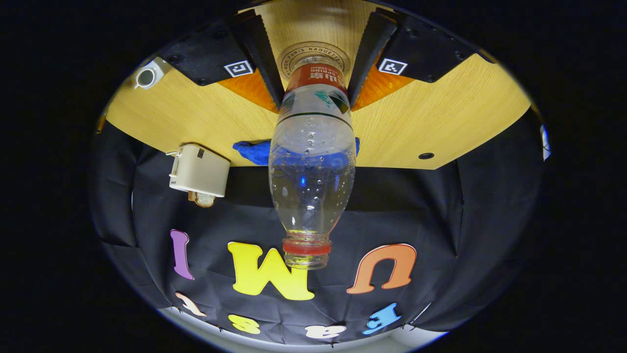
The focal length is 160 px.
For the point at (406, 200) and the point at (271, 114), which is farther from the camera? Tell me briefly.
I'd go with the point at (406, 200).
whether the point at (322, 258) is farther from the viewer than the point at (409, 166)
no
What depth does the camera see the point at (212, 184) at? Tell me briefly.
It's about 41.0 cm away.
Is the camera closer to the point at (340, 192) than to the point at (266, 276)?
yes
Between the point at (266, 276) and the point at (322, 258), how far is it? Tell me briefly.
Around 50.9 cm.
